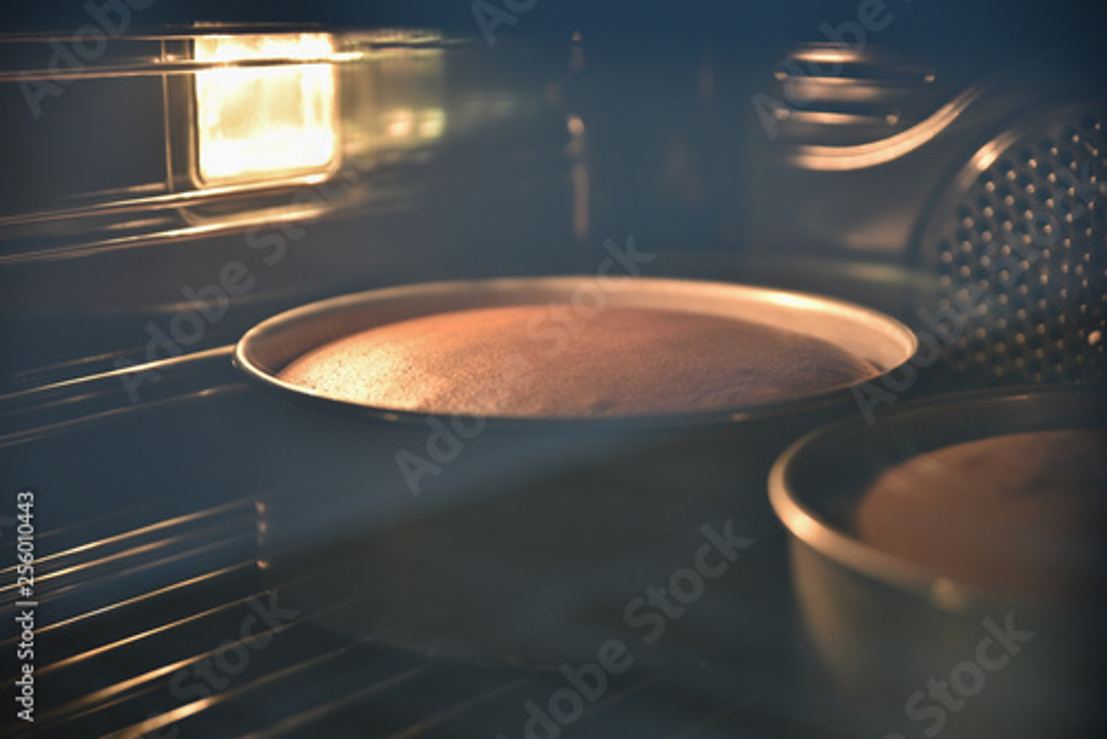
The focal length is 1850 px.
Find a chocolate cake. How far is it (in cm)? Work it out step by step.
Location: (572, 363)
Edge pixels: (284, 372), (868, 363)
Span in pixels = sqrt((868 - 284)**2 + (372 - 363)**2) = 584 px
Real span ~ 21.4 cm
Depth = focal length * real span / span in pixels = 1850 * 21.4 / 584 = 67.8 cm
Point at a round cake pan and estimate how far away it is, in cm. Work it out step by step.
Location: (534, 490)
Edge pixels: (262, 503), (913, 350)
Span in pixels = sqrt((913 - 262)**2 + (503 - 350)**2) = 669 px
Real span ~ 20.4 cm
Depth = focal length * real span / span in pixels = 1850 * 20.4 / 669 = 56.4 cm
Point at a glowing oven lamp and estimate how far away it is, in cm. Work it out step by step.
Location: (264, 109)
Edge pixels: (226, 184), (302, 34)
Span in pixels = sqrt((302 - 226)**2 + (184 - 34)**2) = 168 px
Real span ~ 6.6 cm
Depth = focal length * real span / span in pixels = 1850 * 6.6 / 168 = 72.7 cm
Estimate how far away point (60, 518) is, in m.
0.661
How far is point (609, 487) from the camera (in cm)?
55.8
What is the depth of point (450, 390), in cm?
64.3
